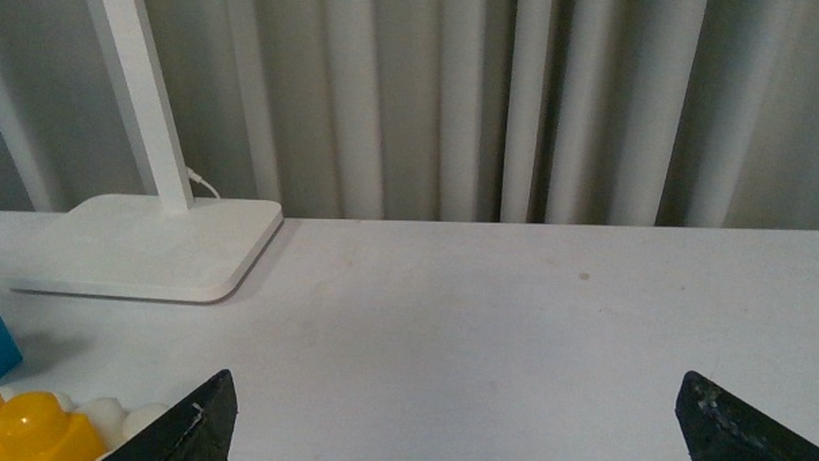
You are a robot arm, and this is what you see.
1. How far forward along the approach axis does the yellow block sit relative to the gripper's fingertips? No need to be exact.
8 cm.
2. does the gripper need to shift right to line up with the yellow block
No.
